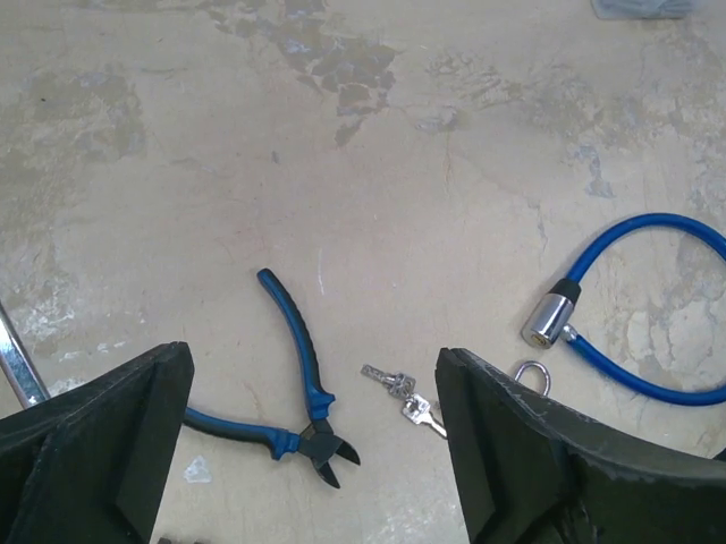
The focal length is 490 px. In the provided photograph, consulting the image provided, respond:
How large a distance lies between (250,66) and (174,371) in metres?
0.335

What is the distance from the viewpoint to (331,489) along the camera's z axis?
0.326 meters

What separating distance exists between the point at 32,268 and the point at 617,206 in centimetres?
48.4

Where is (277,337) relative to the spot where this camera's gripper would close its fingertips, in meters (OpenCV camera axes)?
(-0.046, 0.021, 0.196)

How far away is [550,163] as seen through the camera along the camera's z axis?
1.495ft

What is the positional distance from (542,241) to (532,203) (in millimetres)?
36

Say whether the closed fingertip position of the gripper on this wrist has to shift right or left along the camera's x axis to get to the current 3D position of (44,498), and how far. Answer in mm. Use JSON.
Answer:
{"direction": "left", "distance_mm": 34}

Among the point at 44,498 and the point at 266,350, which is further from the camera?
the point at 266,350

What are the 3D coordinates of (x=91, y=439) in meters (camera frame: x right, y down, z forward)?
(-0.050, 0.030, 0.085)

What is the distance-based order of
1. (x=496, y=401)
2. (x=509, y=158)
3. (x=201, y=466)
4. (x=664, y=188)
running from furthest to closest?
(x=664, y=188)
(x=509, y=158)
(x=201, y=466)
(x=496, y=401)

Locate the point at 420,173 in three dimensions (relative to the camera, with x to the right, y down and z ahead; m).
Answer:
(0.047, -0.082, 0.414)

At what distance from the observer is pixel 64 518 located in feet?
0.253

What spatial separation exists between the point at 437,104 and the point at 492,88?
63 millimetres

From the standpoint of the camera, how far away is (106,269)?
0.324 meters

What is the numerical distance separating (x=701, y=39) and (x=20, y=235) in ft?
2.302

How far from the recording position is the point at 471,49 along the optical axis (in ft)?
1.535

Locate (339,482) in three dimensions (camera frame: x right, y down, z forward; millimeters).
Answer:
(-16, 143, 329)

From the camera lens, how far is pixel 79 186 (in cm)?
33.4

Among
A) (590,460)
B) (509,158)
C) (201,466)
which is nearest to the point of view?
(590,460)

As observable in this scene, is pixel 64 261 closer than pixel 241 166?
Yes

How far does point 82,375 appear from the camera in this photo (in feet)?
0.991

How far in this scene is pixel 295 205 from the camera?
0.375 metres

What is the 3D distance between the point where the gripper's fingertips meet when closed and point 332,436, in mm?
191

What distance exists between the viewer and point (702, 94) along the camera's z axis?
1.772 ft

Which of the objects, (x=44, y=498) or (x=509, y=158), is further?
(x=509, y=158)

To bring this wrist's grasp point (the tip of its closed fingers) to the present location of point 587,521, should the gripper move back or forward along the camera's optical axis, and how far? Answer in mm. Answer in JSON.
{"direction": "back", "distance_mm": 84}

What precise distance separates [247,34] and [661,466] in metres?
0.431
